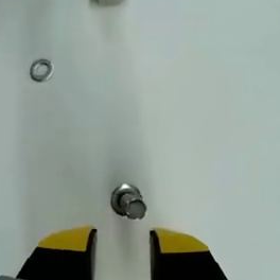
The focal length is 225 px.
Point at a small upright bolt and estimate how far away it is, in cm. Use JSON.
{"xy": [128, 202], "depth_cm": 13.8}
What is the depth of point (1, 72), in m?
0.164
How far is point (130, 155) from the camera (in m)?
0.150
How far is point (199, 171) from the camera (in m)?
0.148
